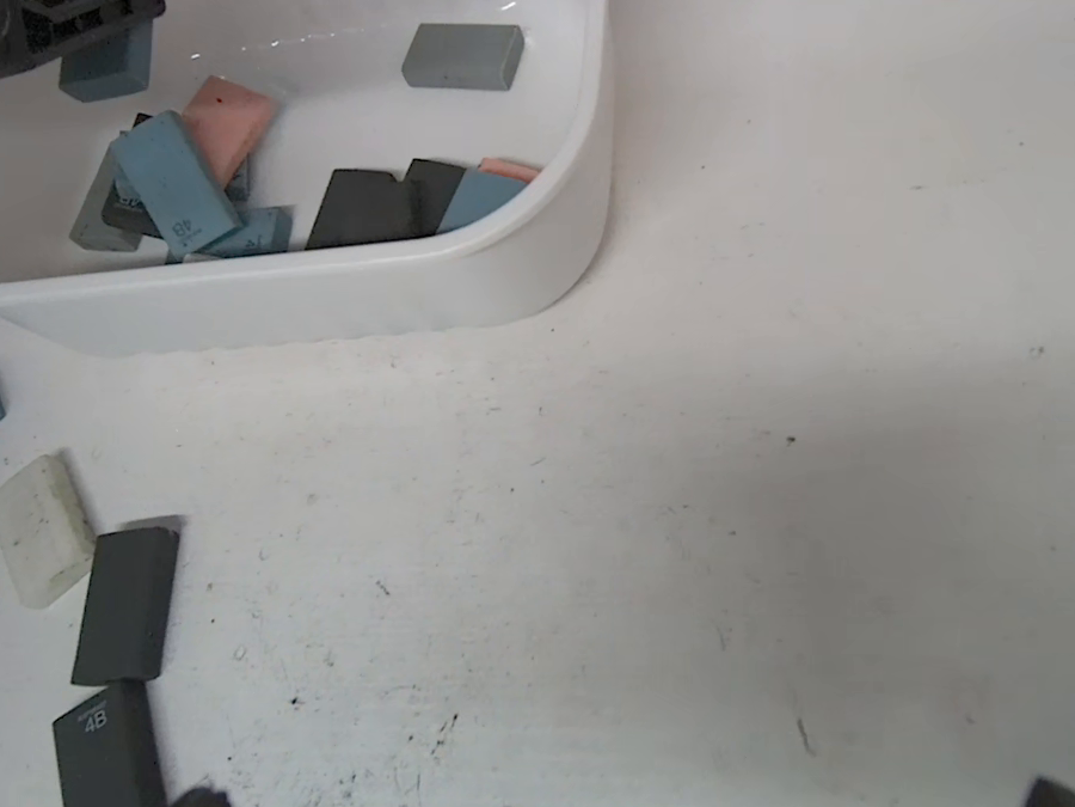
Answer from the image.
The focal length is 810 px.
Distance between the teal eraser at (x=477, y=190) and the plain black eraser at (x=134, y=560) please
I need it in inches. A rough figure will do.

6 inches

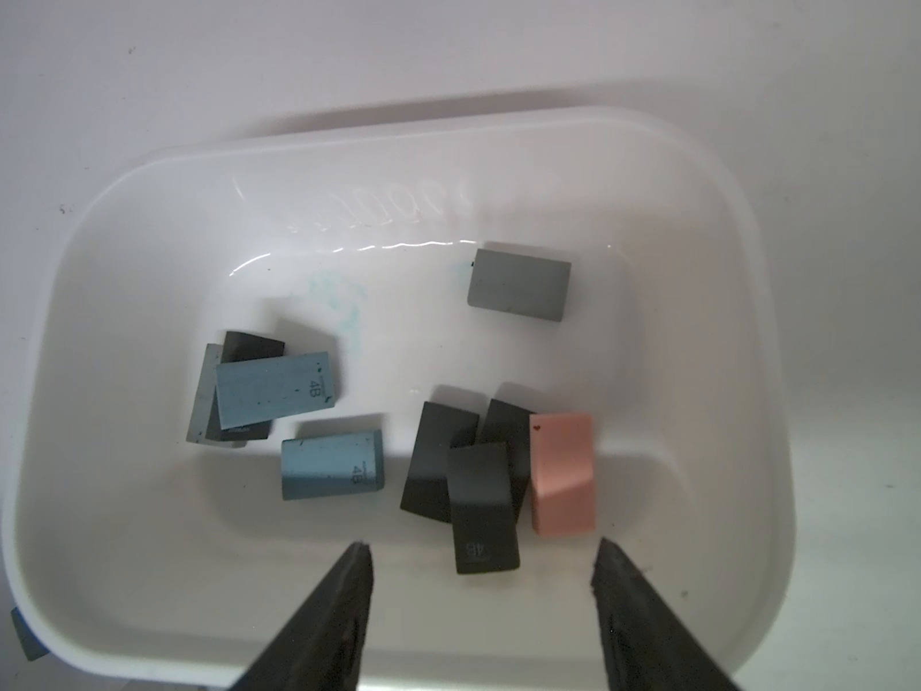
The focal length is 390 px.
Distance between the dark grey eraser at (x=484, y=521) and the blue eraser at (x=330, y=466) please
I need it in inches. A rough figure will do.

3 inches

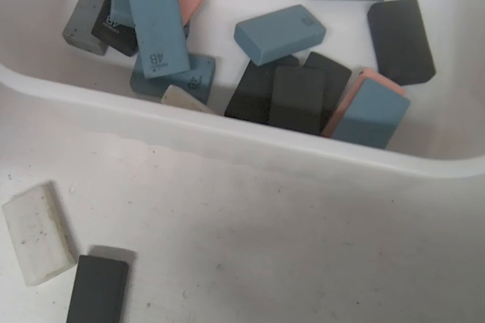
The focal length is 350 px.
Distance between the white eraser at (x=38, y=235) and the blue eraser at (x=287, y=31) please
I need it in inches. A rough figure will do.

7 inches

